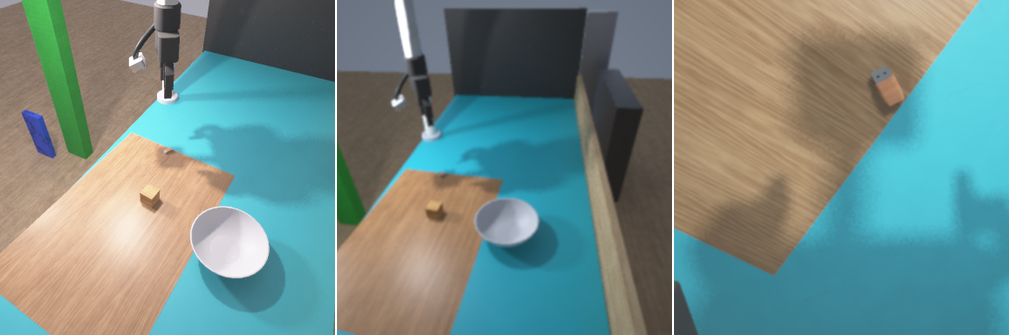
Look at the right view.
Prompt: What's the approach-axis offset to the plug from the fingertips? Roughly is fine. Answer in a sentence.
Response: For the fingertips to be even with the plug, the arm must advance 23 centimeters.

